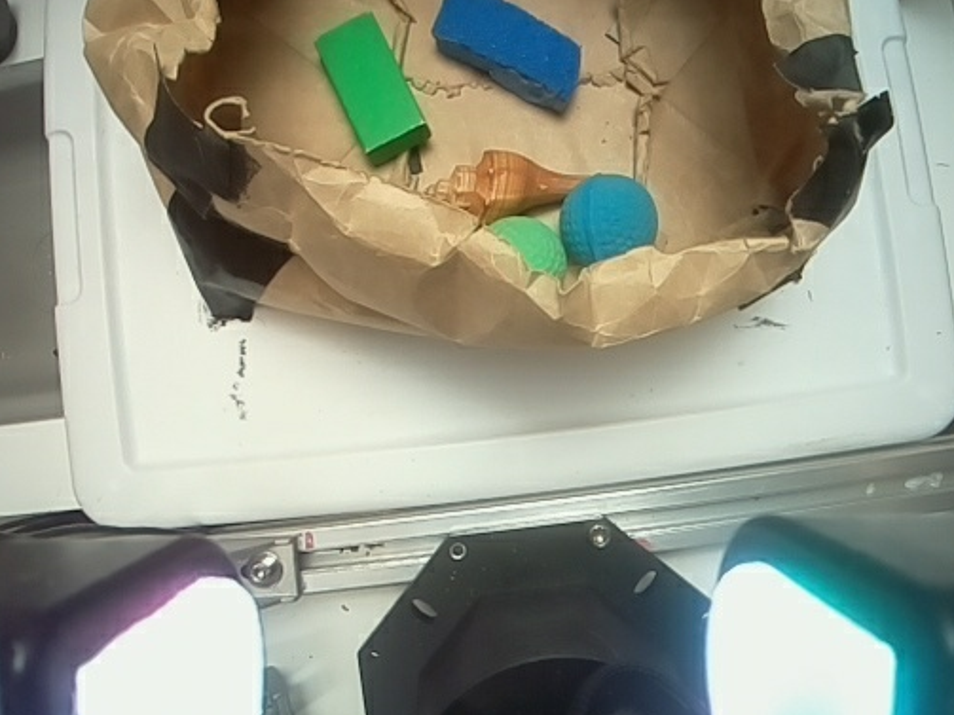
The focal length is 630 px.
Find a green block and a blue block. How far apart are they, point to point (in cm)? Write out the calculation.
Green block: pixel (372, 86), depth ≈ 26.5 cm
Blue block: pixel (507, 42), depth ≈ 26.9 cm
Difference across the image ≈ 6.2 cm
Depth difference = 26.9 - 26.5 = 0.4 cm
Straight-line distance = √(difference across the image² + depth difference²) = √(6.2² + 0.4²) = 6.2 cm
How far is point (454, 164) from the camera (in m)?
0.282
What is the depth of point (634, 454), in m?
0.275
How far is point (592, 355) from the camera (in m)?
0.278
